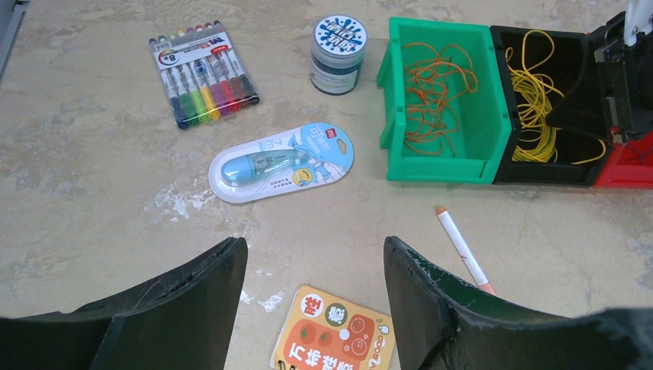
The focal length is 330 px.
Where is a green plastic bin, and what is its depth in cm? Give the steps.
Location: (479, 140)
Endpoints: (442, 181), (446, 22)
Size in pixels = sqrt((446 - 442)**2 + (181 - 22)**2) = 159 px
Real size ~ 18.3 cm
Distance from the camera = focal length * real size / size in pixels = 330 * 18.3 / 159 = 38.0 cm
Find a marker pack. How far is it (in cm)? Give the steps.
Location: (205, 79)
Endpoints: (164, 86), (240, 59)
Size in pixels = sqrt((240 - 164)**2 + (86 - 59)**2) = 81 px
Real size ~ 9.8 cm
Distance from the camera = focal length * real size / size in pixels = 330 * 9.8 / 81 = 39.9 cm
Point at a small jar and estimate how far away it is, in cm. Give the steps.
Location: (339, 35)
Endpoints: (311, 50), (362, 59)
Size in pixels = sqrt((362 - 311)**2 + (59 - 50)**2) = 52 px
Real size ~ 5.9 cm
Distance from the camera = focal length * real size / size in pixels = 330 * 5.9 / 52 = 37.4 cm
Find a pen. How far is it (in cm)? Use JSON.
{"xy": [445, 219], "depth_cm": 37.4}
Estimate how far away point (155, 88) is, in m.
0.41
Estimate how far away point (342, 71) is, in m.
0.38
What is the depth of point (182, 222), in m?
0.35
